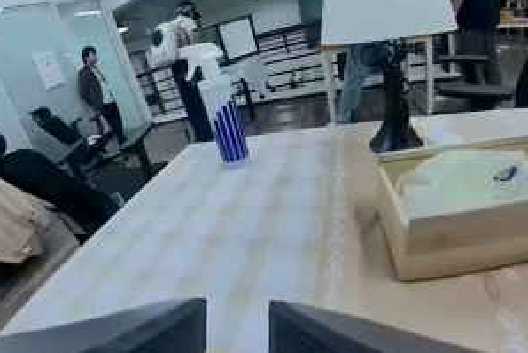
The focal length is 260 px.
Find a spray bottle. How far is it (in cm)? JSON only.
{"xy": [202, 55], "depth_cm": 44.8}
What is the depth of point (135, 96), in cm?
386.0
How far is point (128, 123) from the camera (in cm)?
374.5
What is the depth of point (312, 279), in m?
0.26
